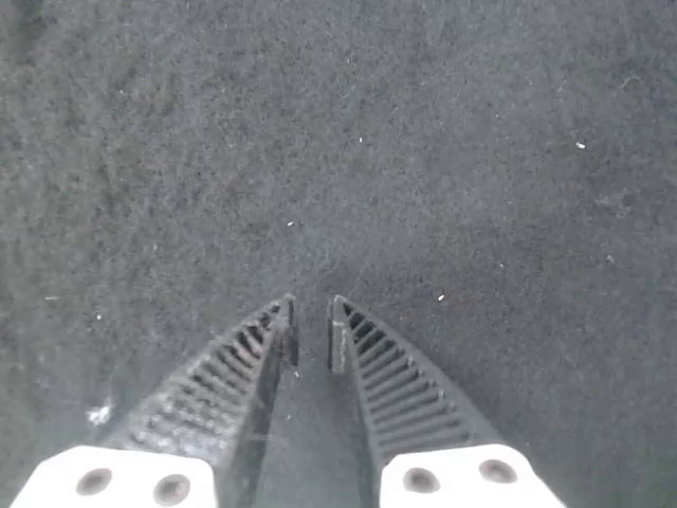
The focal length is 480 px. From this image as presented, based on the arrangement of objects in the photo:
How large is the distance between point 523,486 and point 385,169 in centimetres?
9.9

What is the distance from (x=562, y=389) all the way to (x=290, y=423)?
8.2 cm

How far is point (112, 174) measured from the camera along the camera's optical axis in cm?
15.7

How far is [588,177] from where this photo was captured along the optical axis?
14.7cm

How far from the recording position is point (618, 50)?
0.147m

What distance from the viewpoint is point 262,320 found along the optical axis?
4.68 inches

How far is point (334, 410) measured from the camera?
14.2cm

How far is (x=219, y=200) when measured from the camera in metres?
0.155

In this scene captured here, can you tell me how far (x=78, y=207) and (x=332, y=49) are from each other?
97 millimetres

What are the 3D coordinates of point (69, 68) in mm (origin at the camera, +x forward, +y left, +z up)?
(160, 87, 59)

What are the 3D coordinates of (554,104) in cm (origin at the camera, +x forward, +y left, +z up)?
(14.8, -6.8, 4.4)

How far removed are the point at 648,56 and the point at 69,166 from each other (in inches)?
7.34

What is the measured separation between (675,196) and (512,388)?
76 millimetres

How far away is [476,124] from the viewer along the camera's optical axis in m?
0.149

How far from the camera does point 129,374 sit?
0.508 feet

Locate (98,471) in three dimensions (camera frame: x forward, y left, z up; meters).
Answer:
(0.074, 0.036, -0.034)

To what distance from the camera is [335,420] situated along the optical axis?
14.2 cm

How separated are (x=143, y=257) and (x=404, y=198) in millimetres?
86
